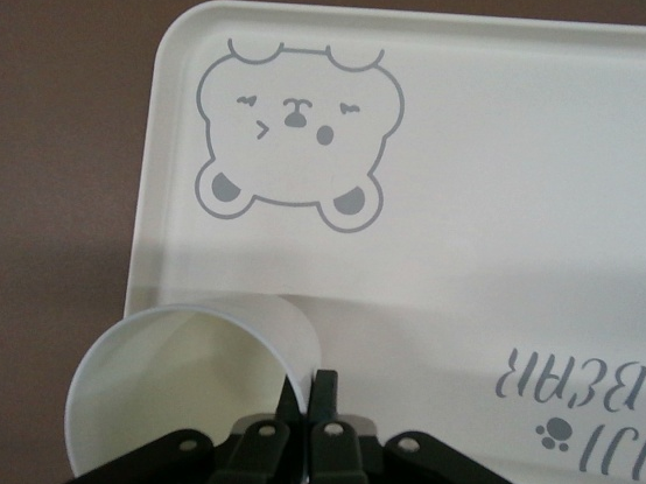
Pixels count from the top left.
Query: Depth check: which is nearer the camera, pixel x=125, y=253 or the white cup at x=185, y=388? Tell me briefly.
Result: The white cup at x=185, y=388 is in front.
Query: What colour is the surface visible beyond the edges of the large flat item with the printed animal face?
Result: Brown
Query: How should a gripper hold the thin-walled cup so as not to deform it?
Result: Pinch the rim gently
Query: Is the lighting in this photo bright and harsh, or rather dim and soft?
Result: Rather dim and soft
Query: If you measured straight from pixel x=472, y=379 to the white cup at x=185, y=388 with a ruler, what would you get, in inches? Tell me briefly.
Result: About 5.1 in apart.
